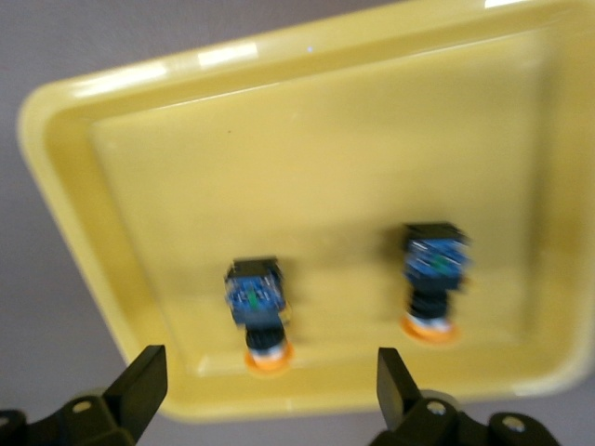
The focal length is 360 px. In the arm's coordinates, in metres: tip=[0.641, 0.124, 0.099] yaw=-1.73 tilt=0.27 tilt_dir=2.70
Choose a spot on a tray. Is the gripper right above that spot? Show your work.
Tray: at (121, 233)
Where the gripper would land: (294, 253)
Gap right in the picture: about -0.124 m
Gap up in the picture: about 0.016 m
Picture right, in the arm's axes = (cos(yaw), sin(yaw)) = (cos(-1.73), sin(-1.73)) = (-0.159, -0.987)
Picture up, in the arm's axes = (-sin(yaw), cos(yaw)) = (0.987, -0.159)
Move = gap right * picture right + gap up * picture up = -0.124 * (-0.159, -0.987) + 0.016 * (0.987, -0.159) = (0.036, 0.120) m
Target = tip + move = (0.641, 0.124) + (0.036, 0.120) = (0.677, 0.244) m
Distance to move = sqrt(0.036^2 + 0.120^2) = 0.125 m
Lined up (within 0.02 m)? 0.125 >= 0.02, so no
